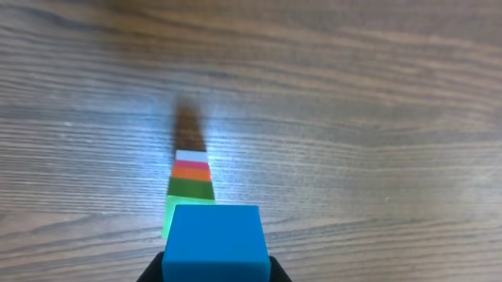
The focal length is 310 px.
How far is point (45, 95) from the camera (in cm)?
23.3
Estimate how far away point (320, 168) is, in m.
0.28
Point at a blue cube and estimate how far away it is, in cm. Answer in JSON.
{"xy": [215, 261], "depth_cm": 7.5}
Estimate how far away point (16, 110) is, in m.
0.23
